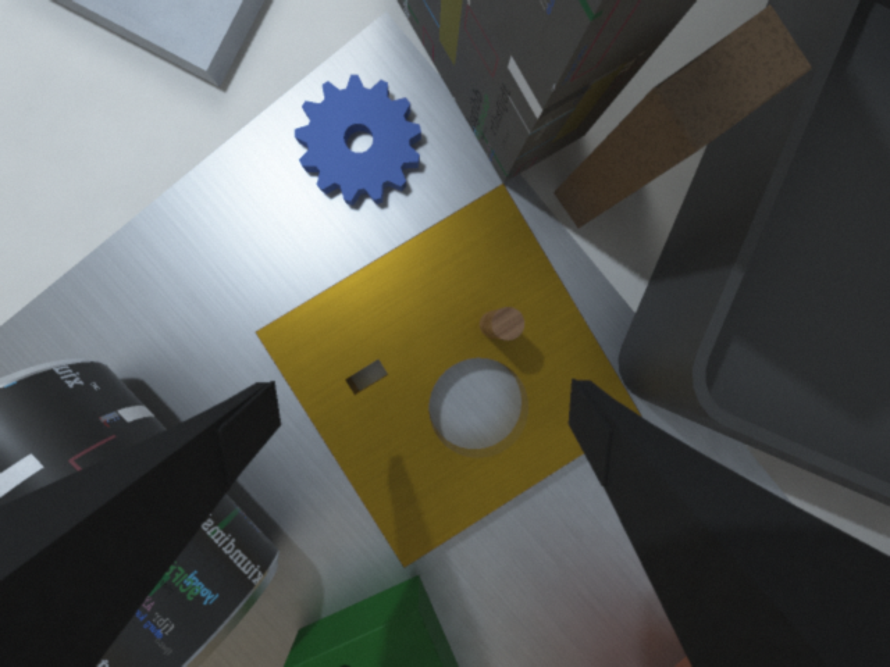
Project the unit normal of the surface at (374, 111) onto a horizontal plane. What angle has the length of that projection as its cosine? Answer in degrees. 90°
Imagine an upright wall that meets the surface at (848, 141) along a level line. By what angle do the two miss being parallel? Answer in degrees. 90°
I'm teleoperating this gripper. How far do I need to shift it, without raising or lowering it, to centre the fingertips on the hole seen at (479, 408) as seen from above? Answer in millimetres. 31 mm
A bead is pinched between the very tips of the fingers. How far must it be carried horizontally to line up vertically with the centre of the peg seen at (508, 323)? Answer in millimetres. 40 mm
